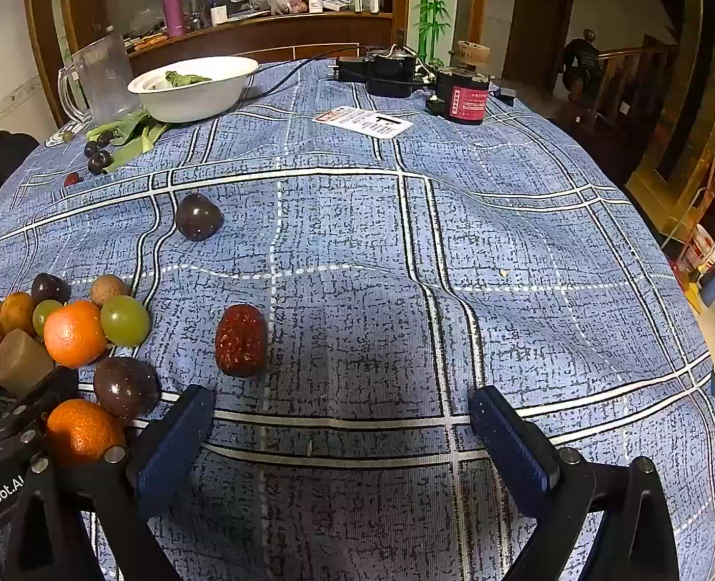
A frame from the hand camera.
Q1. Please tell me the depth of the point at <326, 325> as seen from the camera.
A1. 130 millimeters

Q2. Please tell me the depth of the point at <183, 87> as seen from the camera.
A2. 213 millimeters

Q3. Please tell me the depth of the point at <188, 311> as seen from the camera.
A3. 132 millimeters

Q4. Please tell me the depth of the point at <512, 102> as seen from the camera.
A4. 321 millimeters

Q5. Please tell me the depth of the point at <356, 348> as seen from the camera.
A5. 126 millimeters

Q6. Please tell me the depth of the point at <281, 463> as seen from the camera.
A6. 96 millimeters

